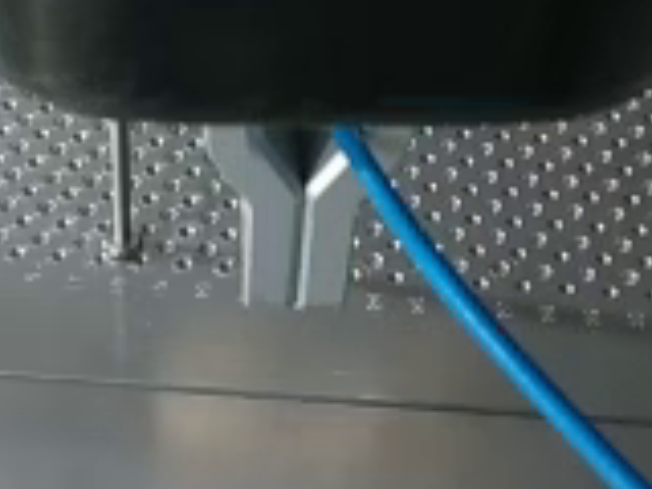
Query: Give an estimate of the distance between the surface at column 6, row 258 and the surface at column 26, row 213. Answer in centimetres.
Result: 2.9
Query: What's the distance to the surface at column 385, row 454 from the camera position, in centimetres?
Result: 52.7
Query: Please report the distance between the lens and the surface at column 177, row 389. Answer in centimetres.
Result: 53.9
